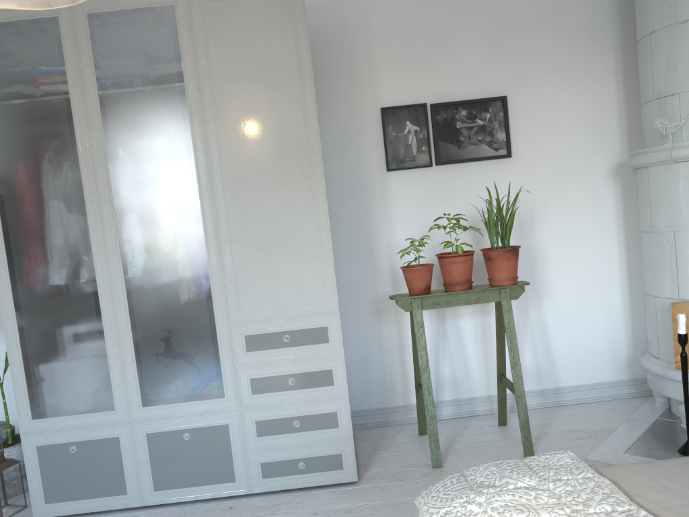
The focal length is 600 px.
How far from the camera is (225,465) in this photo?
2622 millimetres

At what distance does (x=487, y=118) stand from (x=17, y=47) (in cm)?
462

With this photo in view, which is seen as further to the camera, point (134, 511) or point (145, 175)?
point (145, 175)

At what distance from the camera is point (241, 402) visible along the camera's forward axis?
2595 mm

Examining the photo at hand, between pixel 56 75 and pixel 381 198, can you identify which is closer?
pixel 381 198

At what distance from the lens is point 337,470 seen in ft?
8.65

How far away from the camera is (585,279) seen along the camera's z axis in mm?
3347

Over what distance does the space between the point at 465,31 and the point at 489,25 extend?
0.13 metres

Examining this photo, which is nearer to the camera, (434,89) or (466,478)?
(466,478)

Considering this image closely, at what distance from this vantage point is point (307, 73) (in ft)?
8.17

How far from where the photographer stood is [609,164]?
3.30 metres

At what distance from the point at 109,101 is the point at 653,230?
4.48 m

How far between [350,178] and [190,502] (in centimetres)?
180

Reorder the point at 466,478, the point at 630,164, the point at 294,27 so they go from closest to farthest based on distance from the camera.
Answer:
the point at 466,478 → the point at 294,27 → the point at 630,164

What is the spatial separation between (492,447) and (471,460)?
0.18m

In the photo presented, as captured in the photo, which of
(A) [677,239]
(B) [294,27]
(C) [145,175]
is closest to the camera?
(B) [294,27]

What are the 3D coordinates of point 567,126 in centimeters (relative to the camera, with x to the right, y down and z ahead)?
(122, -79, 327)

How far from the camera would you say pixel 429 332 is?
335 cm

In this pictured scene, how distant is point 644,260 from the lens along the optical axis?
299 cm

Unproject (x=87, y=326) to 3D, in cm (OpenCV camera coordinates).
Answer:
(-216, 48, 502)

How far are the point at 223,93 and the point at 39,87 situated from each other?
367 centimetres

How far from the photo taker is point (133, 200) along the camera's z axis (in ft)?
16.5

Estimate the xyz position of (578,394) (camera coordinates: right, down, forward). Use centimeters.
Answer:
(132, 70, 337)
